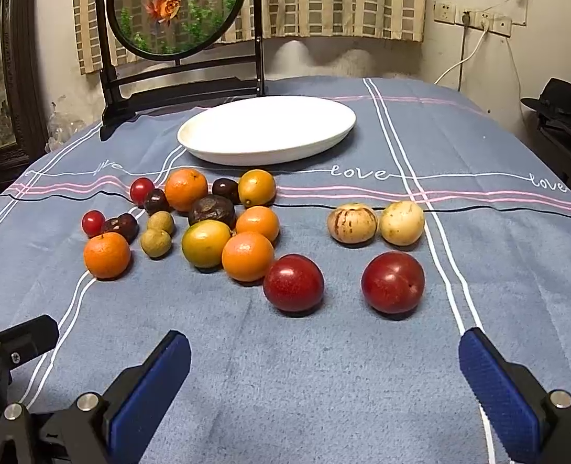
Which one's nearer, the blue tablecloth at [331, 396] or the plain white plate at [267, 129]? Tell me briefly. It looks like the blue tablecloth is nearer.
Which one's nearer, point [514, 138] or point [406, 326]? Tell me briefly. It looks like point [406, 326] is nearer.
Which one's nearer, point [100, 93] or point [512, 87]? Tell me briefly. It looks like point [512, 87] is nearer.
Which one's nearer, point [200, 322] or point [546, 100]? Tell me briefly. It looks like point [200, 322] is nearer.
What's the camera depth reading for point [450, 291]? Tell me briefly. I'd estimate 21.0 cm.
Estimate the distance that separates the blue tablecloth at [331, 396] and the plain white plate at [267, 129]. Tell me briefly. approx 41.3 cm
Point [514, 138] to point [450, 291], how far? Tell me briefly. Estimated: 40.7 cm.
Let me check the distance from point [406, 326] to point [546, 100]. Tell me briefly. Approximately 122.6 cm.
